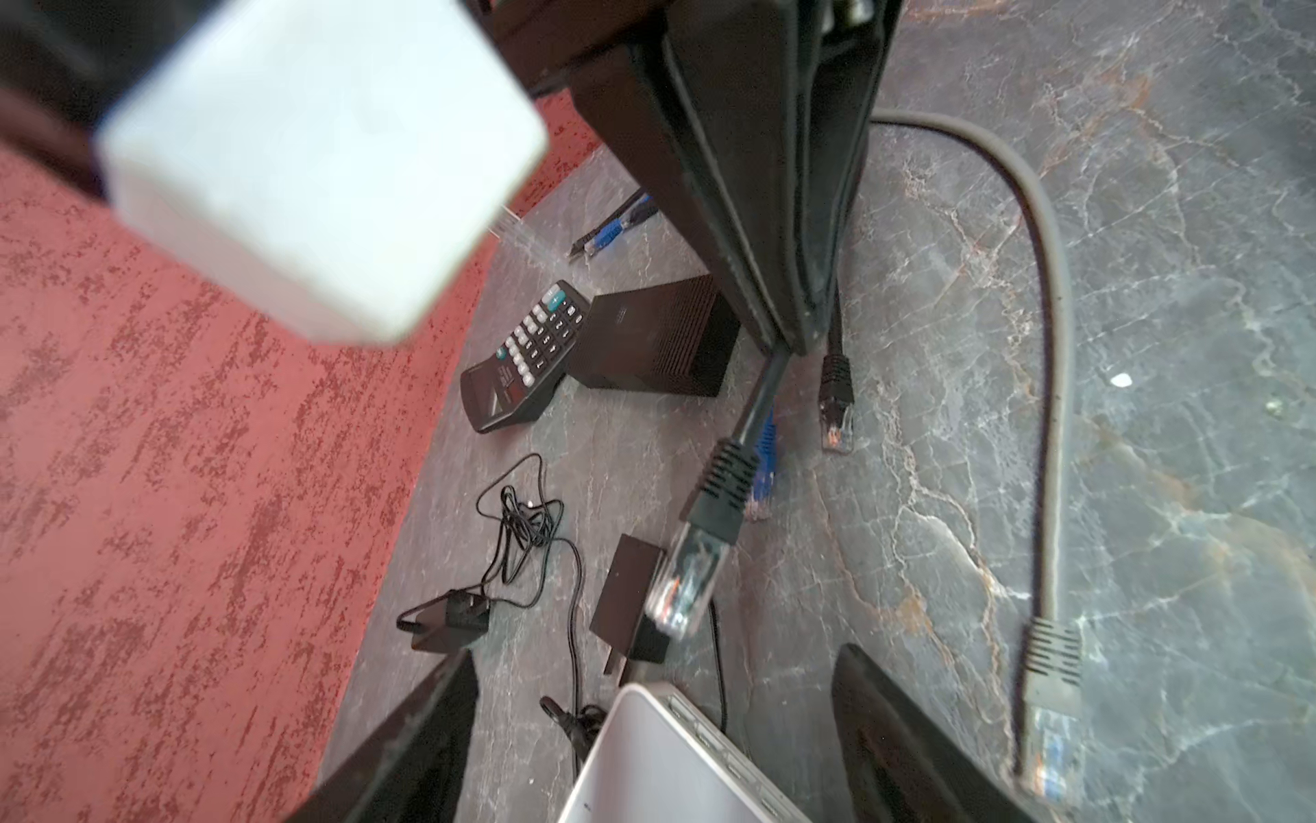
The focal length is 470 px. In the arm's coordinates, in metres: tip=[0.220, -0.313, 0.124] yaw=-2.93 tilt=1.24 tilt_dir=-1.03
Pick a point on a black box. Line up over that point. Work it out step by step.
Black box: at (655, 341)
Going straight down, the gripper lands at: (874, 715)
Gap right in the image ~ -0.070 m
Gap up in the image ~ 0.193 m
Image right, in the arm's axes = (cos(yaw), sin(yaw)) = (cos(-2.93), sin(-2.93)) = (-0.978, -0.210)
Image up, in the arm's axes = (-sin(yaw), cos(yaw)) = (0.210, -0.978)
Move = gap right * image right + gap up * image up = -0.070 * (-0.978, -0.210) + 0.193 * (0.210, -0.978) = (0.109, -0.174) m
Goal = tip + move = (0.220, -0.313) + (0.109, -0.174) = (0.329, -0.487) m
Length of the move = sqrt(0.109**2 + (-0.174)**2) = 0.205 m
Lined up to begin with (within 0.02 m)? 0.205 >= 0.02, so no
